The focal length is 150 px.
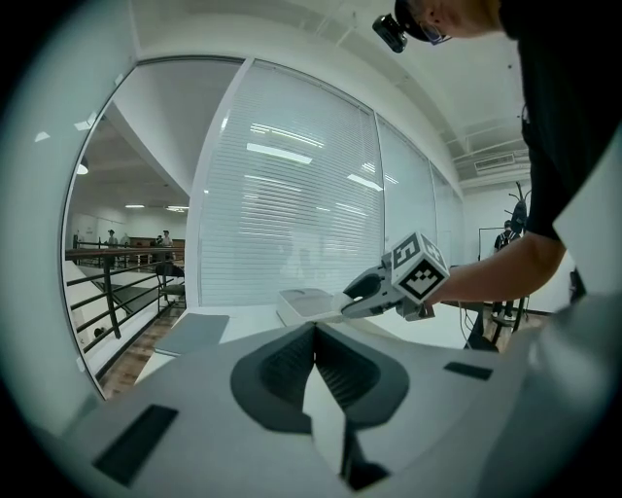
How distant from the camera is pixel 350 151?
837mm

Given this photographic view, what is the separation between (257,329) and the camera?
16.13 inches

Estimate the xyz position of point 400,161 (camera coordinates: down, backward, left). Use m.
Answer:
(-0.807, -1.109, -0.823)

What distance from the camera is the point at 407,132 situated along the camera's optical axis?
1.213 meters

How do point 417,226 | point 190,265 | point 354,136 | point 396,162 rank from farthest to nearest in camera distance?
point 417,226 > point 396,162 > point 354,136 > point 190,265

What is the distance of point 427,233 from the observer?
51.16 inches

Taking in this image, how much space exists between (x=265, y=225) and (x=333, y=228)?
354mm

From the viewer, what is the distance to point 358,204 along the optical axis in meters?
0.852

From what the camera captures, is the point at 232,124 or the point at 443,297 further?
the point at 232,124

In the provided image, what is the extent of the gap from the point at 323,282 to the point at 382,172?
91.4cm

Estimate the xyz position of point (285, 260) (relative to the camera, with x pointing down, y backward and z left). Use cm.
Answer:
(4.9, -65.9, 11.9)

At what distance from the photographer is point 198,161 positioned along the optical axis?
48.0cm

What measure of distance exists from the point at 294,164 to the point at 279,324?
714mm

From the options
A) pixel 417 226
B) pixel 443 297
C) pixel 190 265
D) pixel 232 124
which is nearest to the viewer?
pixel 443 297

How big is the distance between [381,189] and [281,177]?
0.723 metres

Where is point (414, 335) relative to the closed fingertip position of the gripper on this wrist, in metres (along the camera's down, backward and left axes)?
(0.224, -0.268, -0.326)

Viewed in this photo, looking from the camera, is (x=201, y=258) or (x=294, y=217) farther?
(x=294, y=217)

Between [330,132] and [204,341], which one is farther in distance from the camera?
[330,132]

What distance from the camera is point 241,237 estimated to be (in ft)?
1.889

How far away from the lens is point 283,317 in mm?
474

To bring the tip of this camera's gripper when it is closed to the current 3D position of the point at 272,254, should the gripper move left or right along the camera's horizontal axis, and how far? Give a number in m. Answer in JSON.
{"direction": "left", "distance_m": 0.179}

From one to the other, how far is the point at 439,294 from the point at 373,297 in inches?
4.99

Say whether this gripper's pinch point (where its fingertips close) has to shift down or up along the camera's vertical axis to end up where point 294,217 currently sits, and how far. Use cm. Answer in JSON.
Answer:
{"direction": "up", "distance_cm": 20.5}

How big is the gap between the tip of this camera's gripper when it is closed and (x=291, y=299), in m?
0.402

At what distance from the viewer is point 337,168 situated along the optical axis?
31.08 inches

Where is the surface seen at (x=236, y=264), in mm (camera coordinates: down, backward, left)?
(60, -567, 309)

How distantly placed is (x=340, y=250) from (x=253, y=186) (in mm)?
543
